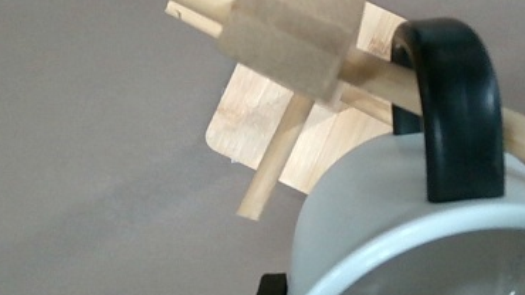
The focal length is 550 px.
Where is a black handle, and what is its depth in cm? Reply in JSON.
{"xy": [460, 122], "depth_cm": 11.3}
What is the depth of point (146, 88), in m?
0.46
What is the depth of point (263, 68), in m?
0.12
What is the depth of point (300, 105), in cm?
22.4
